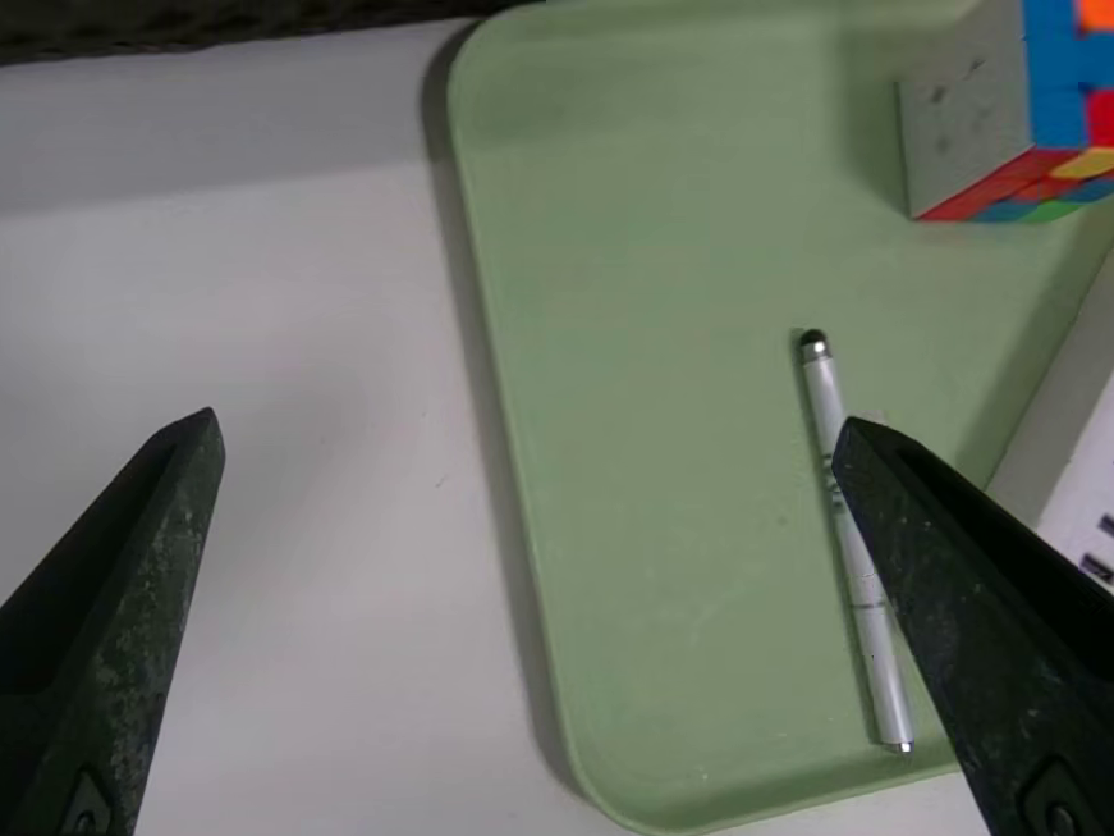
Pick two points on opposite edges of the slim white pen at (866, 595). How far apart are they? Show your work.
Real size ≈ 13.9 cm
Endpoints: (810, 330), (899, 751)
Size in the image = √((899 - 810)² + (751 - 330)²) = 430 px
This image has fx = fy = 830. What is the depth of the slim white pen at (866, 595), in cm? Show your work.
Depth = focal length × real size / size in the image = 830 × 13.9 / 430 = 26.8 cm
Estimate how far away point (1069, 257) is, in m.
0.30
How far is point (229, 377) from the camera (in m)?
0.26
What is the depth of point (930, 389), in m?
0.29
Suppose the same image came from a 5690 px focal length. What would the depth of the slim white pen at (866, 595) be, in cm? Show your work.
Depth = focal length × real size / size in the image = 5690 × 13.9 / 430 = 183.9 cm
